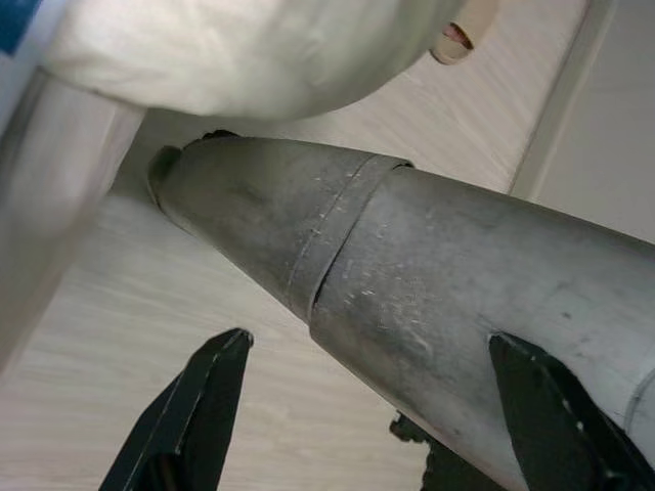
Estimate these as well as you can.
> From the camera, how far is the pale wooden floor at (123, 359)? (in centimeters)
57.5 centimetres
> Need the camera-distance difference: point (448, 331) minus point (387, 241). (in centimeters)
-2.4 centimetres
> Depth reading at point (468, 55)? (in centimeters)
82.4 centimetres
